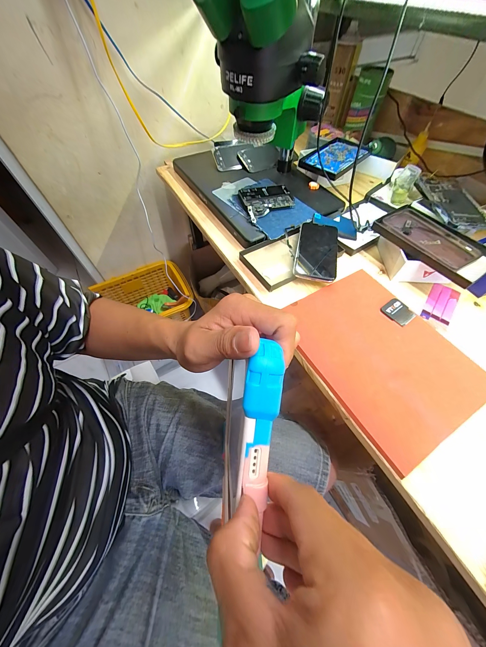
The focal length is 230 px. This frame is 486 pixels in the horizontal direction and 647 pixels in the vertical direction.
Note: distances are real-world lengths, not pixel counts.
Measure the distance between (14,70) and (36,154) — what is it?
13.3 cm

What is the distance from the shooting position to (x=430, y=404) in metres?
0.287

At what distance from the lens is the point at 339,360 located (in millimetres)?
318

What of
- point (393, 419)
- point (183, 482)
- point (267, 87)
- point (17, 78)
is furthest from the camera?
point (17, 78)

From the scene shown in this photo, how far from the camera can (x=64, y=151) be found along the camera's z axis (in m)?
0.534

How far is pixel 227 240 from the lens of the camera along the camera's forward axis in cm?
45.9

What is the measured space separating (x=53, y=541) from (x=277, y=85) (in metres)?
0.597

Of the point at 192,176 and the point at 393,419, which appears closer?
the point at 393,419

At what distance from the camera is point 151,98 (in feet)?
1.711

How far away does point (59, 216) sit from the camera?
62.9 cm

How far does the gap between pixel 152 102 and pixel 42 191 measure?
34.5 centimetres

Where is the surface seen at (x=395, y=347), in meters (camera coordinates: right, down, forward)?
(0.219, 0.034, 0.330)

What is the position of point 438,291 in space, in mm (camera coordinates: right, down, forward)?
(330, -54, 390)

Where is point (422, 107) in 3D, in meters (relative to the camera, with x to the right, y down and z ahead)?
(0.416, -0.501, 0.534)

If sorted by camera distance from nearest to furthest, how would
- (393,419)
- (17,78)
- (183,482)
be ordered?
(393,419) < (183,482) < (17,78)

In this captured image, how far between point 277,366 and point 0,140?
2.461 feet

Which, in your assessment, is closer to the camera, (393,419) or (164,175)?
(393,419)

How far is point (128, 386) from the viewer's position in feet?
1.448

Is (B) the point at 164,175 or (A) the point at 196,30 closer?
(A) the point at 196,30

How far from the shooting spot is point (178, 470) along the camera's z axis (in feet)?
1.237

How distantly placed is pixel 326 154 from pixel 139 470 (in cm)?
72.7

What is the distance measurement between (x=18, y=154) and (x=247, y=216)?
52.4cm

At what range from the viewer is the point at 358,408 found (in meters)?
0.285
